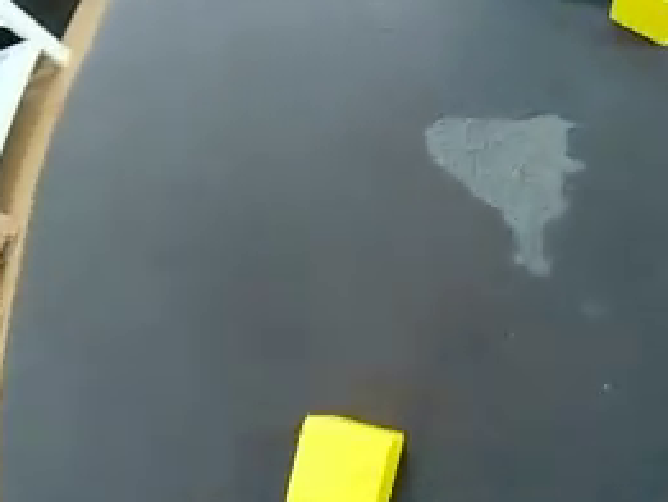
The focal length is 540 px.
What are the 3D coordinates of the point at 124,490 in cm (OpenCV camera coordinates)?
(-9.9, 10.3, 21.4)

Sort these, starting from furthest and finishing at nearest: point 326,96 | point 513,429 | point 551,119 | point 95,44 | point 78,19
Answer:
point 78,19, point 95,44, point 326,96, point 551,119, point 513,429

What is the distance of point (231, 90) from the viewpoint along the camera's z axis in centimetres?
25.5

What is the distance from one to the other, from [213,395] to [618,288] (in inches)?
6.50

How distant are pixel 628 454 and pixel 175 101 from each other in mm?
261

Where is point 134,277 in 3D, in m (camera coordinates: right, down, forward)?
(-0.094, 0.010, 0.241)

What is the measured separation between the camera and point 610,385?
17.0cm

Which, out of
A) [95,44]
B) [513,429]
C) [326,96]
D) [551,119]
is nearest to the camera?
[513,429]

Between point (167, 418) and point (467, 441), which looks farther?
point (167, 418)

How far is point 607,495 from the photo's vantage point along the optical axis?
15.9 cm

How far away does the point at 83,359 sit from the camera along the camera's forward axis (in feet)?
0.781

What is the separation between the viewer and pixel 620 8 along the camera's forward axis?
7.84 inches

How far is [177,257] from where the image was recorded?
23.6 cm

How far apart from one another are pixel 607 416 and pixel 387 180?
0.410ft

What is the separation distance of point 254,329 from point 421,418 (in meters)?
0.076

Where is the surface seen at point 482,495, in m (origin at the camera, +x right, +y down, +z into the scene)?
(0.052, 0.087, 0.172)

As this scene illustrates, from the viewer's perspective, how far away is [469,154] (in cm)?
21.0

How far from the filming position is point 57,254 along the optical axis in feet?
0.856

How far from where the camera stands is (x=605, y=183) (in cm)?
19.1

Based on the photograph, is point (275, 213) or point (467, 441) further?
point (275, 213)

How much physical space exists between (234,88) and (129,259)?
95 millimetres

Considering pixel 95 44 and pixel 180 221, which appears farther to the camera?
pixel 95 44

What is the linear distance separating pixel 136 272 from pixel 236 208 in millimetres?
57
